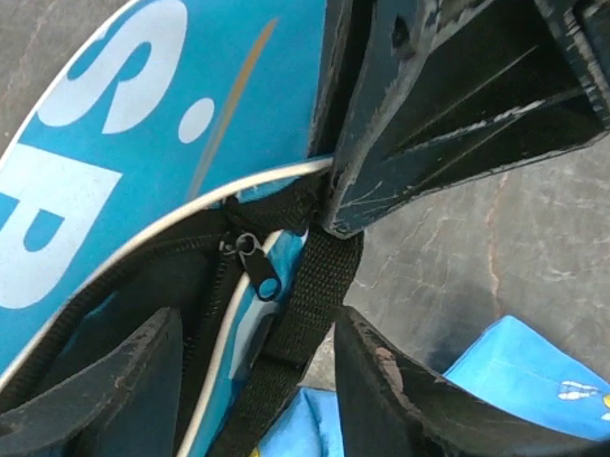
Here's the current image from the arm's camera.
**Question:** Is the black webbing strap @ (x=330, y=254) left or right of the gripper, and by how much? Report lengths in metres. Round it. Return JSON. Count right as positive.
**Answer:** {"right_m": 0.02}

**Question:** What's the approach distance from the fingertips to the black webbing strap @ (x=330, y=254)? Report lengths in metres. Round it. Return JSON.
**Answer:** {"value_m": 0.03}

